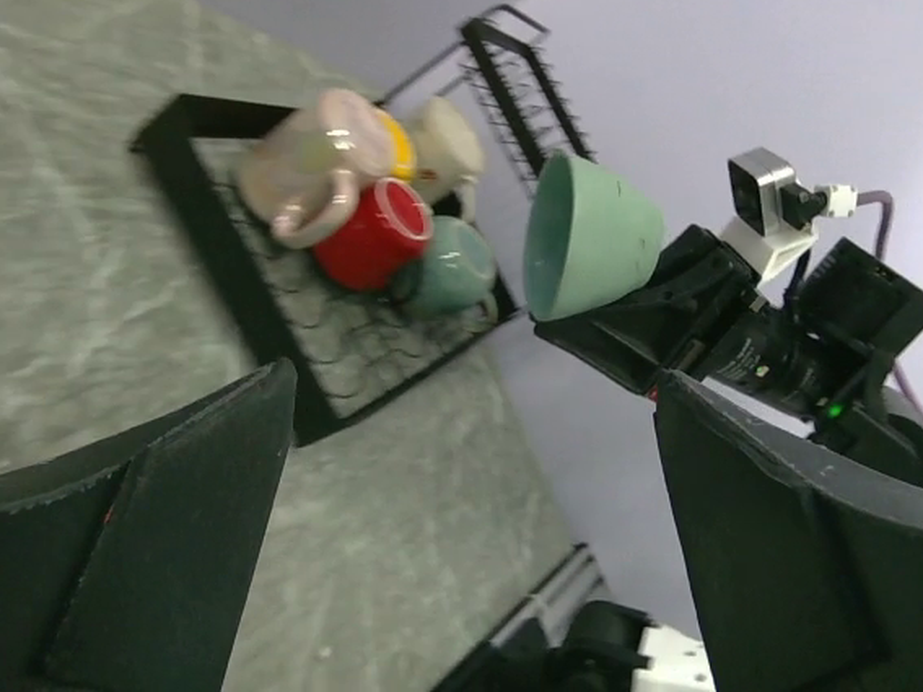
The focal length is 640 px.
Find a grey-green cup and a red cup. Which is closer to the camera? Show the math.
Grey-green cup: pixel (453, 277), depth ≈ 66.0 cm
Red cup: pixel (388, 232), depth ≈ 58.0 cm
Depths: 58.0 < 66.0
Answer: red cup
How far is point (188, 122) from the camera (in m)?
0.51
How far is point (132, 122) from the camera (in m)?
0.52
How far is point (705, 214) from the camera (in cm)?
78.4
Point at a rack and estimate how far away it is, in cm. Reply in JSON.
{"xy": [358, 354], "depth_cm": 61.0}
